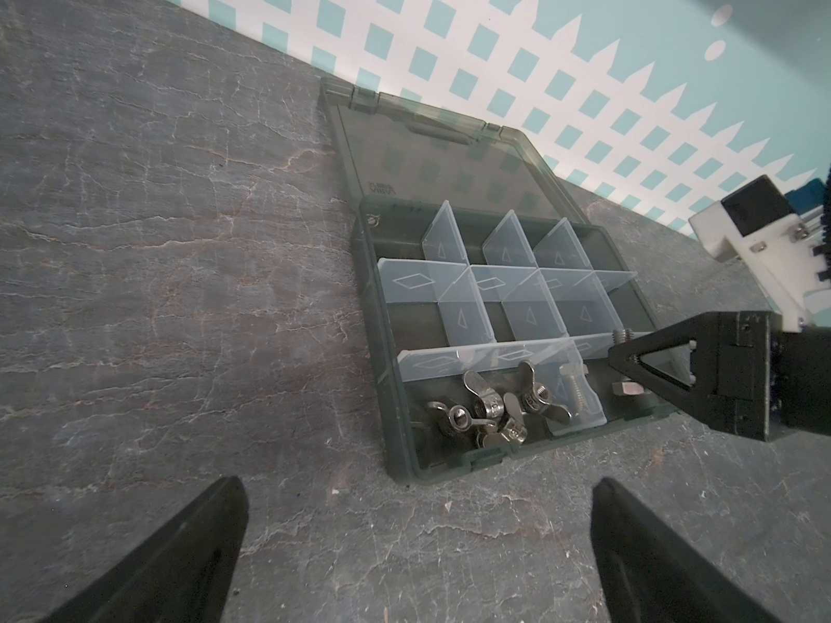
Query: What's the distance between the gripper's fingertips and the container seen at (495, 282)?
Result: I'd put it at 0.228 m.
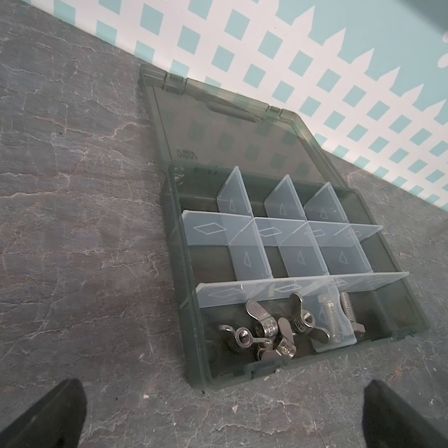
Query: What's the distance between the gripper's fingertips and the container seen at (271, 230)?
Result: I'd put it at 0.224 m.
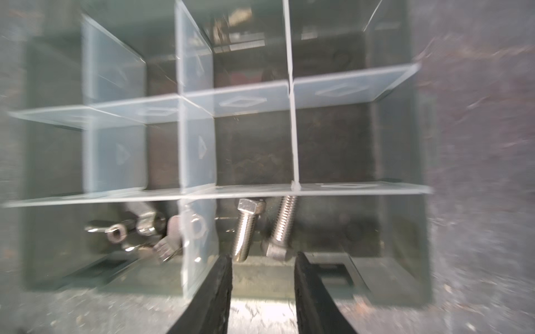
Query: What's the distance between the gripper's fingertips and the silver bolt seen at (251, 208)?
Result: I'd put it at 0.057 m.
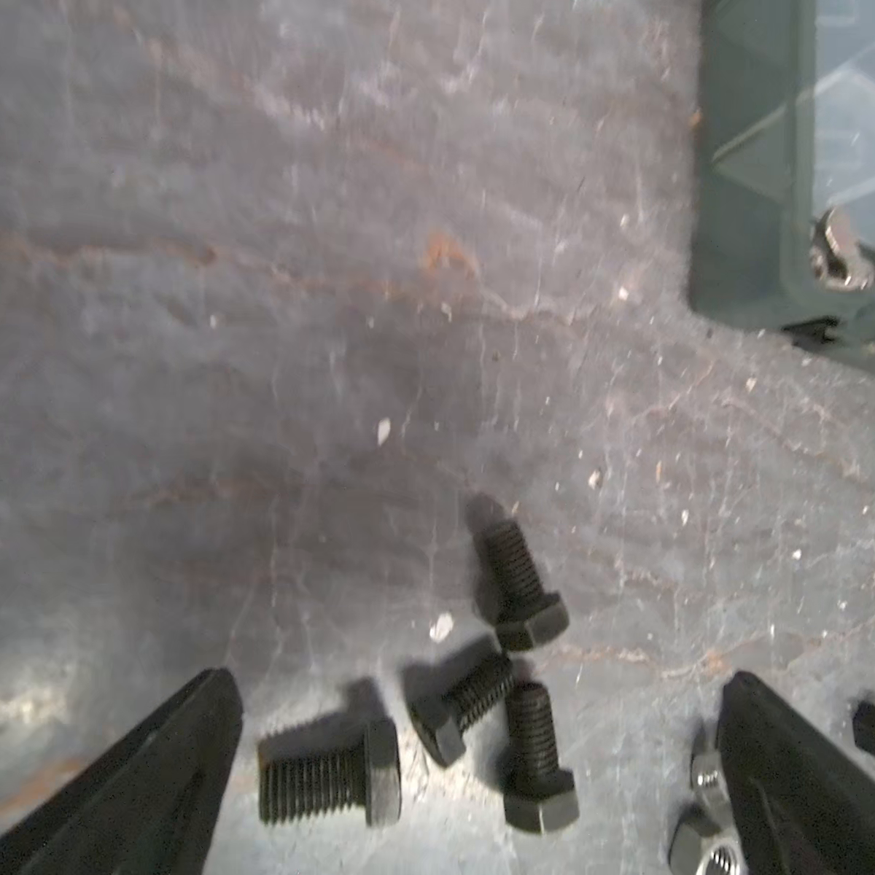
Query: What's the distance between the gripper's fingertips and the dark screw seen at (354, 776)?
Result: I'd put it at 0.056 m.
